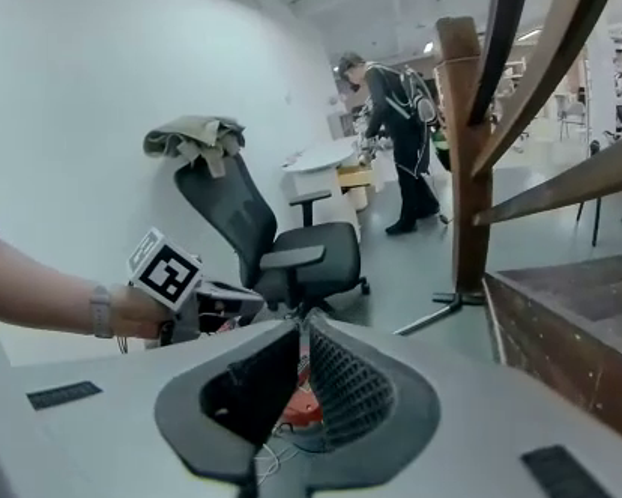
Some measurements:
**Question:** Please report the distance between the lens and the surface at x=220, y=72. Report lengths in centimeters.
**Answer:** 115.1

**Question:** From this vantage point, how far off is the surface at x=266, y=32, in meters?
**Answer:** 1.545

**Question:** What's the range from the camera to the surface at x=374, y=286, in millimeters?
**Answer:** 1463

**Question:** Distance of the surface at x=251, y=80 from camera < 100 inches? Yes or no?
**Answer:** yes

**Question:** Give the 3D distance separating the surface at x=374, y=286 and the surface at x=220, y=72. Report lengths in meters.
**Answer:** 1.740

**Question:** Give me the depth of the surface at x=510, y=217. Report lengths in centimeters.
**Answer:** 50.3

